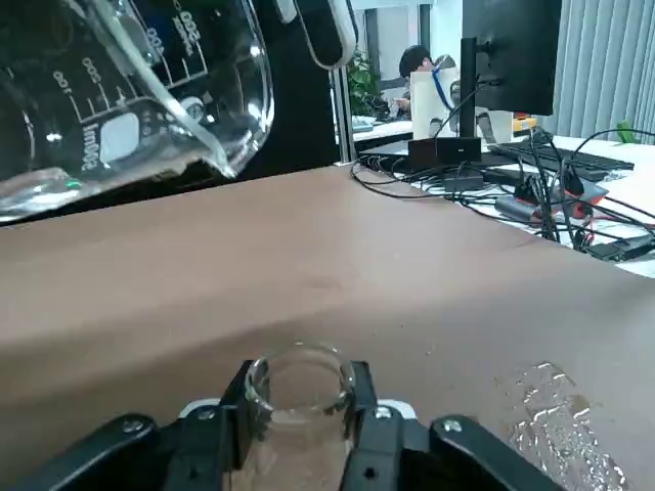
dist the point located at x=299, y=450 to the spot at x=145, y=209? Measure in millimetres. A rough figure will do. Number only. 1096
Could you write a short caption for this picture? A black gripper holds a clear glass container near a large graduated glass vessel in an office-like room.
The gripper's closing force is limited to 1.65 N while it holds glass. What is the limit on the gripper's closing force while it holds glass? The closing force is limited to 1.65 N.
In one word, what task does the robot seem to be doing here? Pouring
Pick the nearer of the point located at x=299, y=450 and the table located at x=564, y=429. point located at x=299, y=450
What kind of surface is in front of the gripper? It is a plain brown tabletop with some clear liquid spilled on it.
